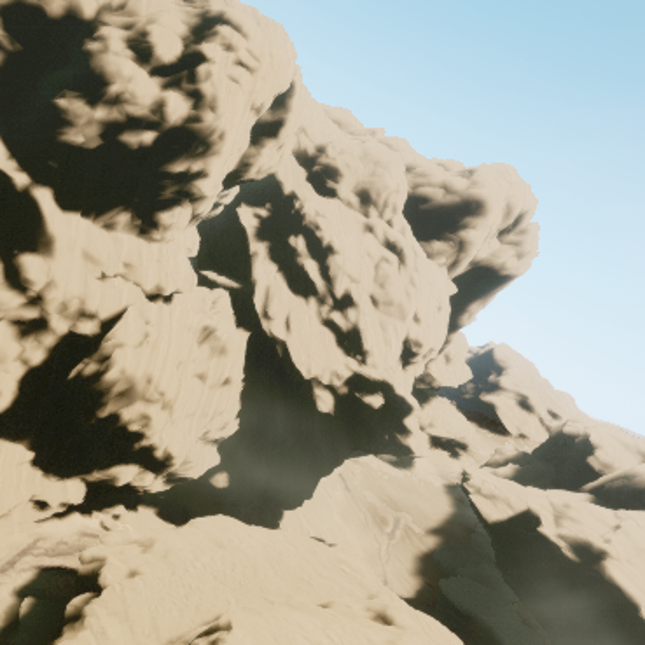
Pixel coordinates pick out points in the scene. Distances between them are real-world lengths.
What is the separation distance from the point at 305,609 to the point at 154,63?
1374 inches

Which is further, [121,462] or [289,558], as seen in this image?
[121,462]

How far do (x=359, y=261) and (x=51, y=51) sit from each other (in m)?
33.3

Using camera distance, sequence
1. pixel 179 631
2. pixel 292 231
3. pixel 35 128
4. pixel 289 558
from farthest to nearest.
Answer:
pixel 292 231
pixel 35 128
pixel 289 558
pixel 179 631

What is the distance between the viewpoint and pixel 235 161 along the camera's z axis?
46.5m

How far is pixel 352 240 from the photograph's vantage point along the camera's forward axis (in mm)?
62985

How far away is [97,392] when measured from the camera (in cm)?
3574

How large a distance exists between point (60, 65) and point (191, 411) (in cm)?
2636

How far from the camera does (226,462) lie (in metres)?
51.0

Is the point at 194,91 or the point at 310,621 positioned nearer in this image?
the point at 310,621

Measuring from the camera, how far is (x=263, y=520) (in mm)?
55582

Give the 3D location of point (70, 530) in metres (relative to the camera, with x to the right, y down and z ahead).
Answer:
(-18.29, 15.06, 37.50)

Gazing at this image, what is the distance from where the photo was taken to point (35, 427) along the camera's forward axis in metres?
35.4

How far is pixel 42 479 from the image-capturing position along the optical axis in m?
36.6

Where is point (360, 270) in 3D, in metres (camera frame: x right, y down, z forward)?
(3.79, -5.17, 61.34)

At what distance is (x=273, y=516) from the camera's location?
57211mm

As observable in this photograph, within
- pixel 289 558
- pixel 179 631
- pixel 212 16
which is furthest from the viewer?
pixel 212 16

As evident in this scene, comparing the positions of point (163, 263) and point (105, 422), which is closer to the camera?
point (105, 422)

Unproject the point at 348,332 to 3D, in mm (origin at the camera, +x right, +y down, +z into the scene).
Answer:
(2421, 1389, 57688)

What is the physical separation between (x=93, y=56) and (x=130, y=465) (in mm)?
27709

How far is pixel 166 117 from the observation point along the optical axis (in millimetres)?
38205

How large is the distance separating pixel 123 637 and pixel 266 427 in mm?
30576

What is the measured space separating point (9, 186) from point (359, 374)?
33.5 meters
